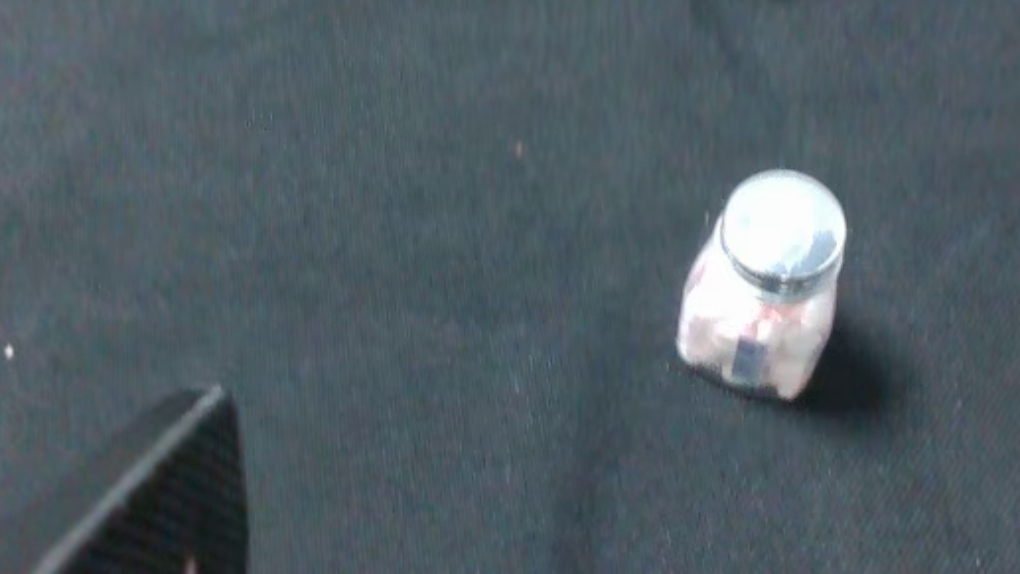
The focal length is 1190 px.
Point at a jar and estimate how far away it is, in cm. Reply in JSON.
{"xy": [760, 285], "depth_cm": 30.1}
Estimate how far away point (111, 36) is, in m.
0.433
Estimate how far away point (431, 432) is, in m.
0.359
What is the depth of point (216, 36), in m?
0.434
